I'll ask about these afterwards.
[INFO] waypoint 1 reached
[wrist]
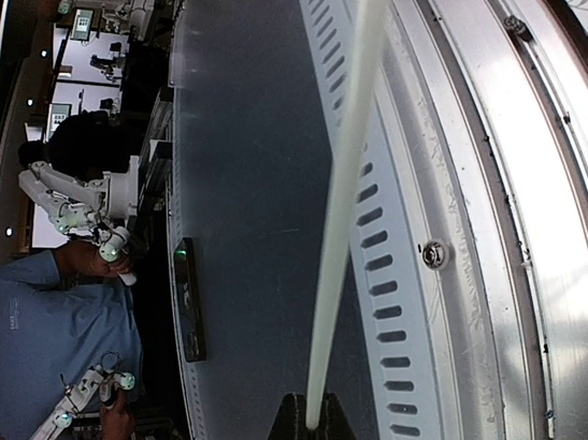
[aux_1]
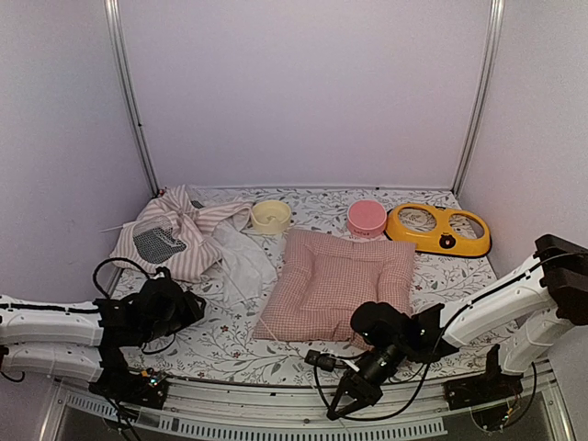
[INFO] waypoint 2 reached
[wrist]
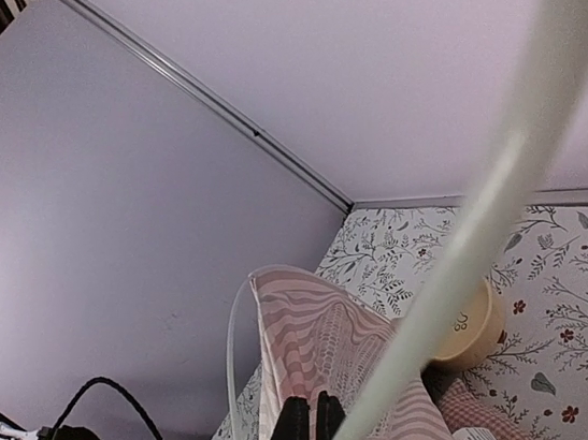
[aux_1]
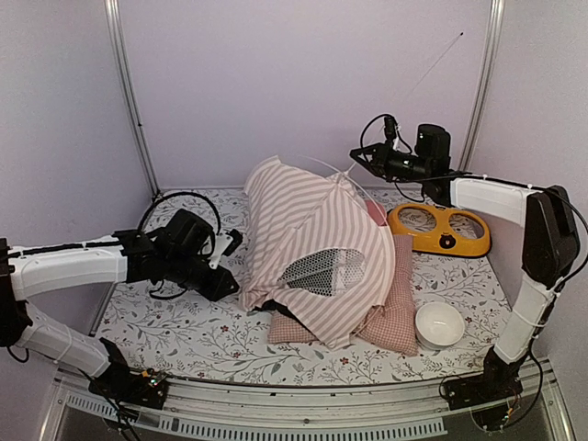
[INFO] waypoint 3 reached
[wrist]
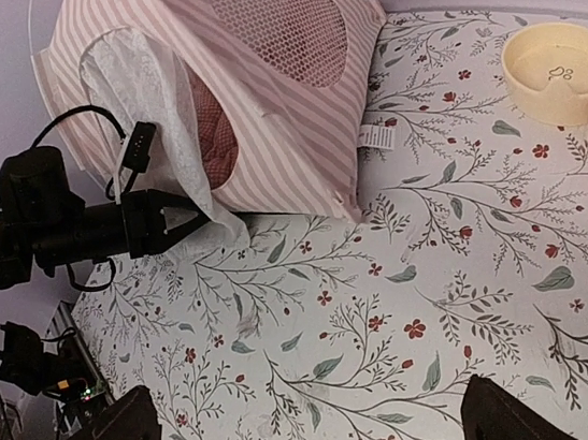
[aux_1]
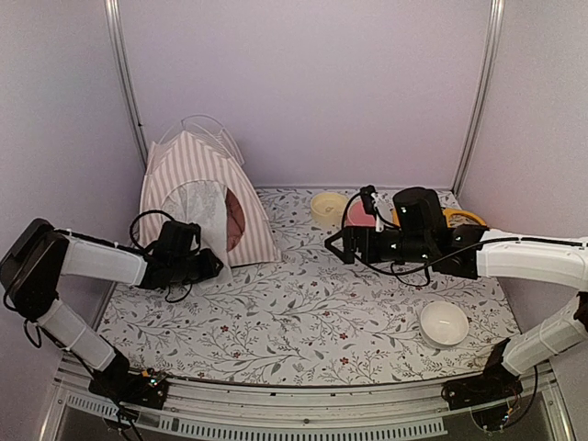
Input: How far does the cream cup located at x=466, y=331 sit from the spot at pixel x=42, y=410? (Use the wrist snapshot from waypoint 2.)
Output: 872mm
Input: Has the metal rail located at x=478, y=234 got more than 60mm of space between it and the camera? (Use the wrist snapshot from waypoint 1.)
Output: yes
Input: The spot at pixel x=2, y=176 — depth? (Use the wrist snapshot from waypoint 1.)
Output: 2938mm
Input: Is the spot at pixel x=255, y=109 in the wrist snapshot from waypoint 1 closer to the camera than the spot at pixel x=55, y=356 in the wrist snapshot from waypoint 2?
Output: yes
